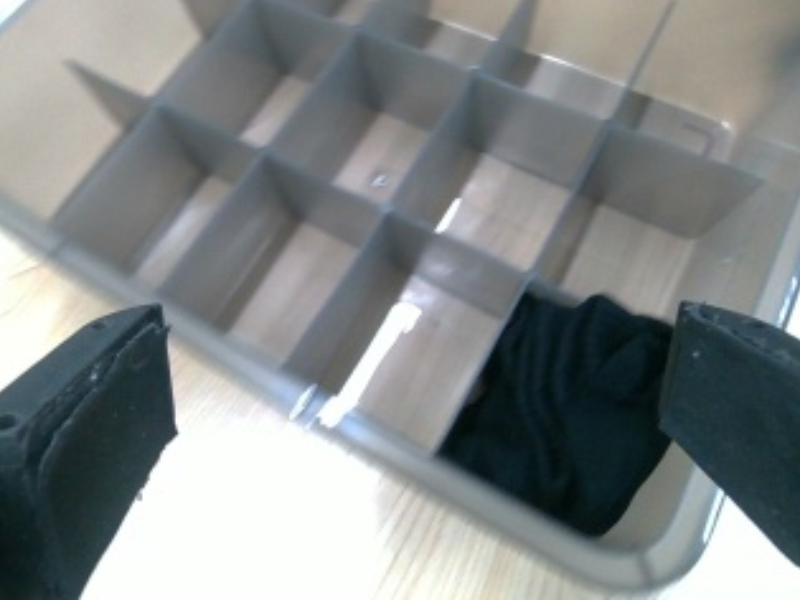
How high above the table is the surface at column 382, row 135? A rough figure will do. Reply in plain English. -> Its height is 0 mm.
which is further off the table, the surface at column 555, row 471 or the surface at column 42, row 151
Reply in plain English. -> It's the surface at column 555, row 471.
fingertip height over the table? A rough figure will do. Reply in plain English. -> The drop is 124 mm.
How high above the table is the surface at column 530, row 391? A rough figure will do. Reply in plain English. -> Its height is 49 mm.
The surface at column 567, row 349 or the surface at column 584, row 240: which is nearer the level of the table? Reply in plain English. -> It's the surface at column 584, row 240.
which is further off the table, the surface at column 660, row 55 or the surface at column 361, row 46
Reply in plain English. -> The surface at column 361, row 46 is higher.
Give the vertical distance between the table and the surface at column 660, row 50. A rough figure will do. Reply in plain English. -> Its height is 21 mm.
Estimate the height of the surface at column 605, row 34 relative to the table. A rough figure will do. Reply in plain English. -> It's 20 mm up.
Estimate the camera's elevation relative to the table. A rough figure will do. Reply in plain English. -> It's 233 mm up.
